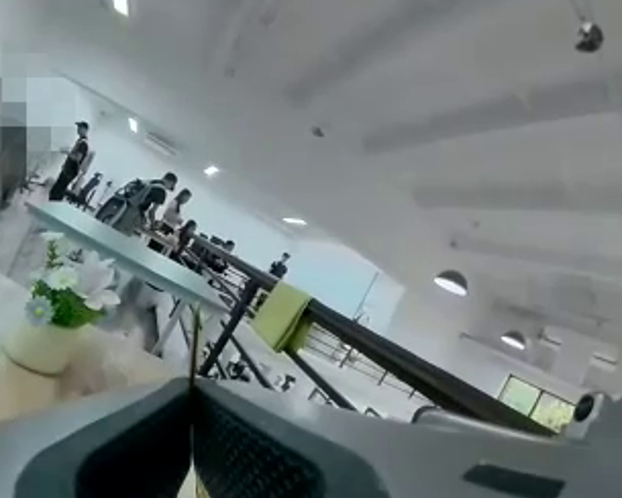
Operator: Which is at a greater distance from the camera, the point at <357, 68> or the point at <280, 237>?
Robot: The point at <280, 237>
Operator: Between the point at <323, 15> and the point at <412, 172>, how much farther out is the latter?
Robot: About 2.17 meters
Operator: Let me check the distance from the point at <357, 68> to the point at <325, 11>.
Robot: About 0.73 meters
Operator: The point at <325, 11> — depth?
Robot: About 2.42 meters
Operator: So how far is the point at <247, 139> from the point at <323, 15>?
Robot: About 1.80 meters
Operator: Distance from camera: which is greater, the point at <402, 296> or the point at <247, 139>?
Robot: The point at <402, 296>
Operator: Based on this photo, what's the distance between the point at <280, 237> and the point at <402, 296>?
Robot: About 2.29 meters
